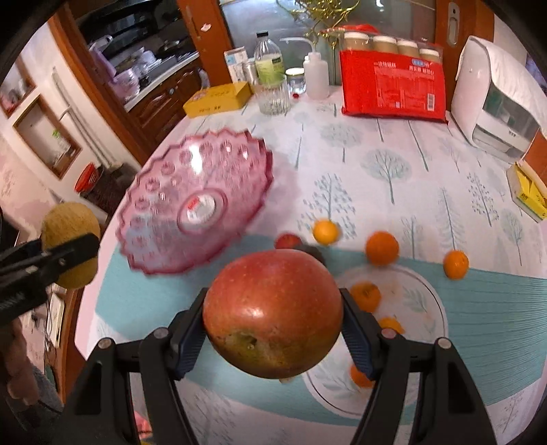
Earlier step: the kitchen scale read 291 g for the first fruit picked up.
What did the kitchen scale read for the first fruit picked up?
The scale read 291 g for the first fruit.

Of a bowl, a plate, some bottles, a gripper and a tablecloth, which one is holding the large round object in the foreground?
Gripper

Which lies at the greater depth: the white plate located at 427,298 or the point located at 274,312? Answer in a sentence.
When the white plate located at 427,298 and the point located at 274,312 are compared by camera distance, the farther is the white plate.

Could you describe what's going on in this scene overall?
A black gripper is holding a large, round reddish-orange object above a table with a floral cloth. Small orange and dark red round items are scattered around and on a plate, with a big pink bowl nearby. Bottles, jars and a red holder stand along the far side of the table.

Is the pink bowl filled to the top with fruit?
No, it isn't.

